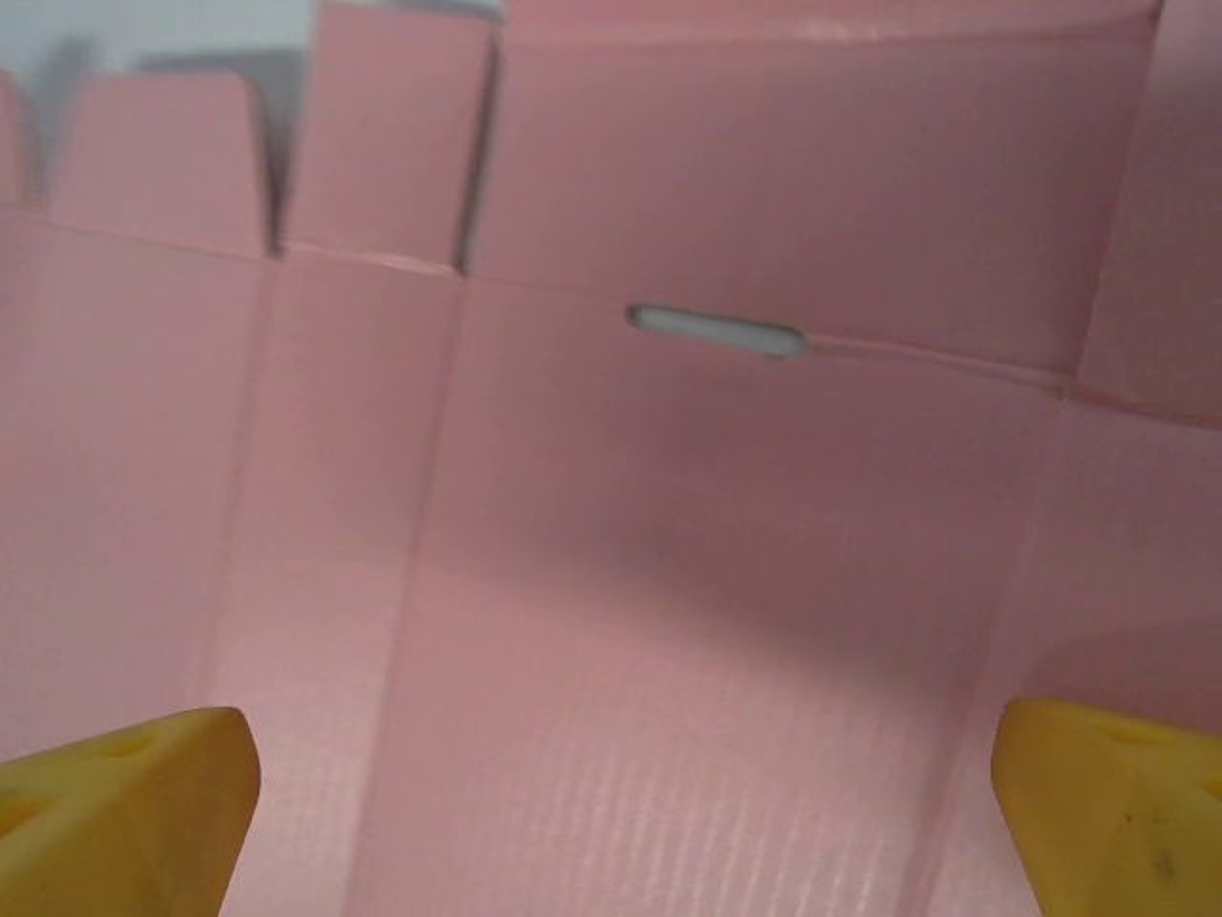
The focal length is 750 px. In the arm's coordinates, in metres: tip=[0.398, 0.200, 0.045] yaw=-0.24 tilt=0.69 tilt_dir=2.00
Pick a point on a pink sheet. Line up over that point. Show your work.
Pink sheet: pixel (726, 554)
Where the gripper would land: (694, 696)
Gap right in the picture ≈ 0.006 m
Gap up in the picture ≈ 0.022 m
Picture right, in the arm's axes = (cos(yaw), sin(yaw)) = (cos(-0.24), sin(-0.24)) = (0.971, -0.238)
Picture up, in the arm's axes = (-sin(yaw), cos(yaw)) = (0.238, 0.971)
Move = gap right · picture right + gap up · picture up = 0.006 · (0.971, -0.238) + 0.022 · (0.238, 0.971) = (0.011, 0.020) m
Goal = tip + move = (0.398, 0.200) + (0.011, 0.020) = (0.409, 0.220) m
Length of the move = √(0.011² + 0.020²) = 0.023 m
Lined up before the move (within 0.02 m)? 0.023 ≥ 0.02, so no
